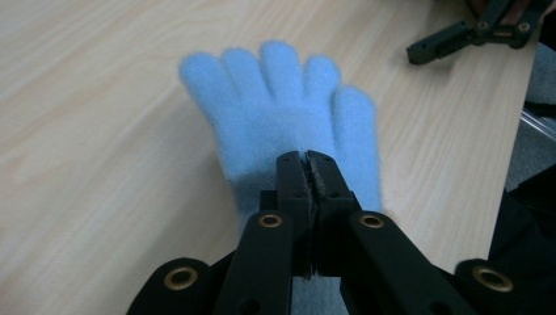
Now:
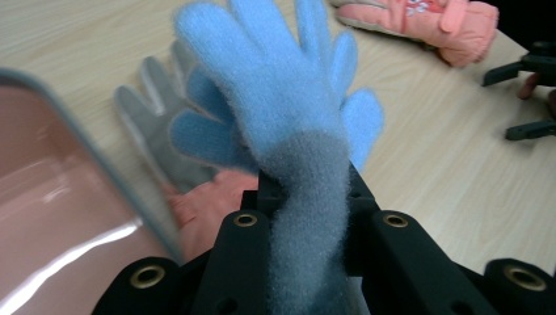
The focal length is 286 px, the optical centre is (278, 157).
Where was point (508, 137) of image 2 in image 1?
[412, 60]
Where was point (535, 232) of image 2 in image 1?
[459, 203]
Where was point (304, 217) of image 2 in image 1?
moved
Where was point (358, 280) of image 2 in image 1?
on the gripper
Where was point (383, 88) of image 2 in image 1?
[206, 20]
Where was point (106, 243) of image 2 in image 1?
out of view
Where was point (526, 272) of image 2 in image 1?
on the gripper
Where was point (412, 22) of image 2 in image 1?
out of view
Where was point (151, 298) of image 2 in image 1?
on the gripper
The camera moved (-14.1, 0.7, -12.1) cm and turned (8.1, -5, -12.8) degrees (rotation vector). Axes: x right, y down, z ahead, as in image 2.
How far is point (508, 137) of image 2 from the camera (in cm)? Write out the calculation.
In image 1: (412, 60)
Lens distortion: small
With the camera's turn undone = (412, 60) rotated by (-8.1, 5, 12.8) degrees = (453, 134)
Disparity in x = 453 - 508 = -55 px
Pixels from centre = 453 - 278 = 175 px
Depth = (focal length * move right - pixels from centre * move ahead) / disparity = (286 * (-14.1) - 175 * (-12.1)) / (-55) = (-4032.6 - (-2117.5)) / (-55) = -1915.1 / (-55) = 34.8 cm
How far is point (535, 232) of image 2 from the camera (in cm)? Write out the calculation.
In image 1: (459, 203)
Lens distortion: small
With the camera's turn undone = (459, 203) rotated by (-8.1, 5, 12.8) degrees = (484, 297)
Disparity in y = 297 - 232 = 65 px
Pixels from centre = 297 - 157 = 140 px
Depth = (focal length * move down - pixels from centre * move ahead) / disparity = (286 * 0.7 - 140 * (-12.1)) / 65 = (200.2 - (-1694)) / 65 = 1894.2 / 65 = 29.1 cm
